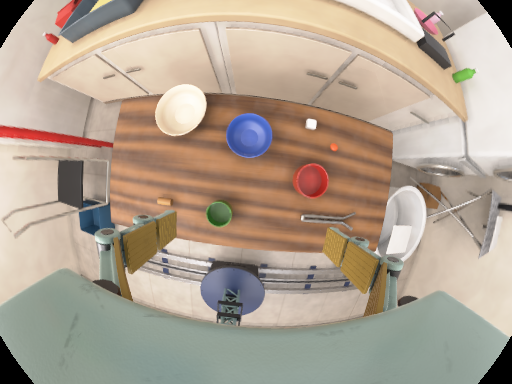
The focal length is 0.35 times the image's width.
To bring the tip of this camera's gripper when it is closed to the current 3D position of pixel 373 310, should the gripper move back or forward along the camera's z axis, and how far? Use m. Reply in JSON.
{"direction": "back", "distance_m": 0.139}

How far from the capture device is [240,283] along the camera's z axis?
1154 mm

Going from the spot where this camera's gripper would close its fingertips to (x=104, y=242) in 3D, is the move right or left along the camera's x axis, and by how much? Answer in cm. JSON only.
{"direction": "left", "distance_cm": 9.6}

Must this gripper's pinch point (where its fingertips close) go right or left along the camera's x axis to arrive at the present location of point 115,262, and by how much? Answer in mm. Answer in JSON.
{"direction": "left", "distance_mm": 68}

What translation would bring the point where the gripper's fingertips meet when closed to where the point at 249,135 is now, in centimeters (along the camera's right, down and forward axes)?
(-1.5, -21.9, 32.4)

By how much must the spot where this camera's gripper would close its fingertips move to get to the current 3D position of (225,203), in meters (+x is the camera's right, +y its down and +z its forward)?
(-0.084, -0.014, 0.311)

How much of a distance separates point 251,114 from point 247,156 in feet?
0.404

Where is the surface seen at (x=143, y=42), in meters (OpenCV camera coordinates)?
(-0.532, -0.707, 0.498)

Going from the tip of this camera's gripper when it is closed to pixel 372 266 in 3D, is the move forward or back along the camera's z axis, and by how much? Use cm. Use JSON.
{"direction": "back", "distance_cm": 8.7}

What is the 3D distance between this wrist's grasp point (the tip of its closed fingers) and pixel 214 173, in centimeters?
37.6

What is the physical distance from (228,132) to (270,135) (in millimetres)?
119

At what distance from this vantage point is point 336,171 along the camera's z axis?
0.545 m

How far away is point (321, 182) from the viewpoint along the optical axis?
54.1 centimetres

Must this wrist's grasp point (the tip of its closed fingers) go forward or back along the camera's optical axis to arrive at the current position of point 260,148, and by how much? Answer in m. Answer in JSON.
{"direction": "forward", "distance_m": 0.318}

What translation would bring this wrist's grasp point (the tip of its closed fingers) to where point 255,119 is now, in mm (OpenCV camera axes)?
(3, -261, 297)

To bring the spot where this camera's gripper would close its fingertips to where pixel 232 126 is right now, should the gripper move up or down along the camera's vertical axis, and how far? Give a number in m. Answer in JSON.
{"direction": "up", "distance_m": 0.237}

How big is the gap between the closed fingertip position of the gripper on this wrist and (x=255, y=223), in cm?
36.4

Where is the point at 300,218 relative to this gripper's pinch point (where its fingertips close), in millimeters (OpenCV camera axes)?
(147, 37, 354)

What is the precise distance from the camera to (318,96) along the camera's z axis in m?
1.041
